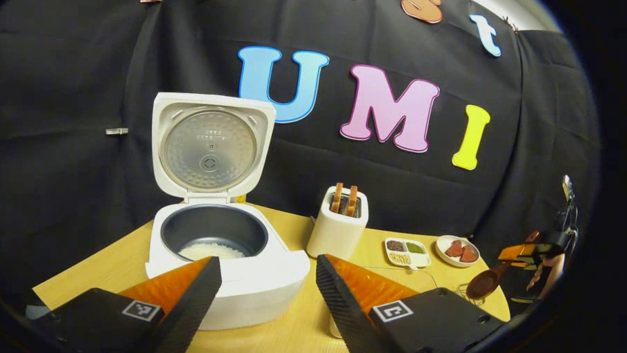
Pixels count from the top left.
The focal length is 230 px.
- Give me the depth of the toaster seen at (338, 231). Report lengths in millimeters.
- about 530 millimeters
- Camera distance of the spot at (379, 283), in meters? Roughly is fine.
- about 0.11 meters
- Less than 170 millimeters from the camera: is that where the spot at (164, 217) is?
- no
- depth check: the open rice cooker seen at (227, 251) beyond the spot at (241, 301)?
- yes
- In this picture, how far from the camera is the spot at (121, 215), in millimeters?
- about 718 millimeters
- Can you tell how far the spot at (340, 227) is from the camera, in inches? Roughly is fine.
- about 21 inches
